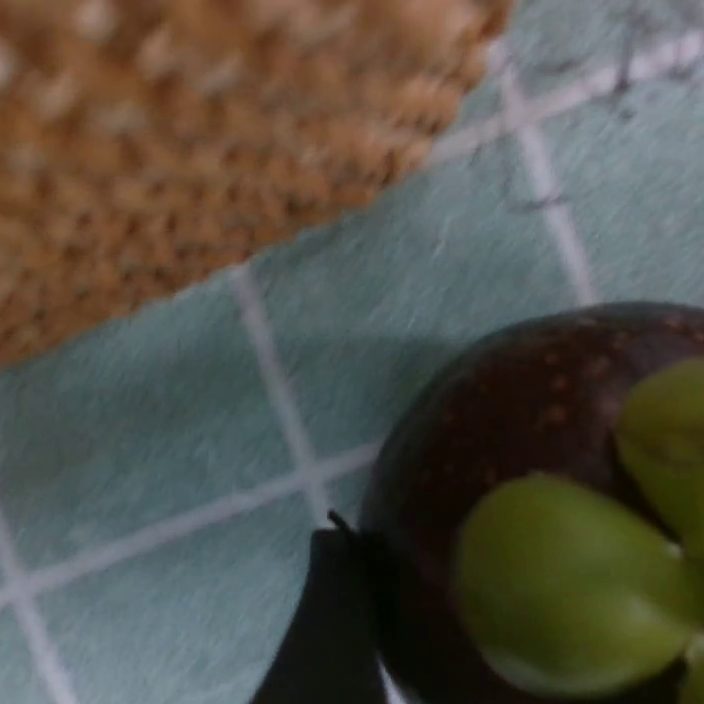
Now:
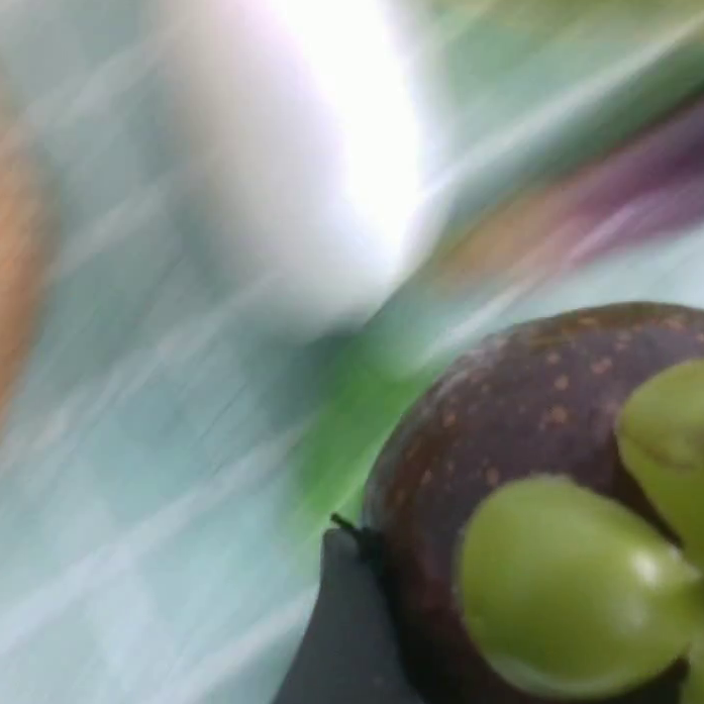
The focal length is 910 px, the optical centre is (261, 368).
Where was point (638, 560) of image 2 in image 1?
moved
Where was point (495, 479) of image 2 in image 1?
on the gripper
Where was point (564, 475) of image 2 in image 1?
on the gripper
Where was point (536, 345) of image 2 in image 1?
on the gripper
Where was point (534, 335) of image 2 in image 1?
on the gripper
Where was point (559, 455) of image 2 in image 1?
on the gripper
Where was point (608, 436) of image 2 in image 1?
on the gripper
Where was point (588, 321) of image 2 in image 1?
on the gripper
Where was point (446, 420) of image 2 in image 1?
on the gripper
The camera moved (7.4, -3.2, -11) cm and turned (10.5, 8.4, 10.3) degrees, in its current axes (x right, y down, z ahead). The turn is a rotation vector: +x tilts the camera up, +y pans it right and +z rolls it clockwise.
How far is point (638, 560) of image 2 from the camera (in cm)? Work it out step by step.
Match in image 1: it moved, so can't triangulate
Depth by eye ≈ 7.8 cm
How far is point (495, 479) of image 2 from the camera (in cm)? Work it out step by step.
Match in image 1: it moves with the camera, so can't triangulate
Depth by eye ≈ 9.4 cm
